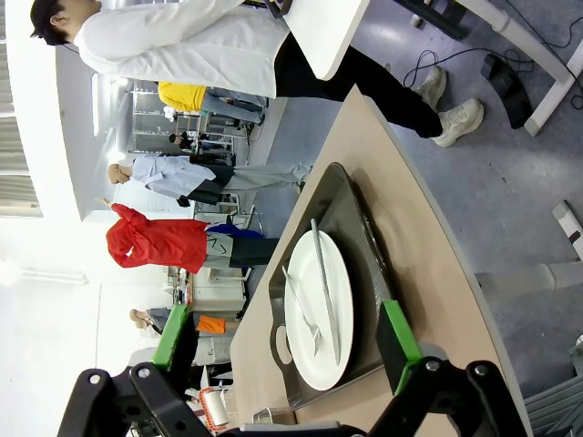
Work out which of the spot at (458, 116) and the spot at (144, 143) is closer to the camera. the spot at (458, 116)
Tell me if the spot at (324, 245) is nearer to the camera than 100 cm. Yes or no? yes
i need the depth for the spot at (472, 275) roughly 27.4 cm
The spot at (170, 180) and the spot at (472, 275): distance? roughly 256.4 cm
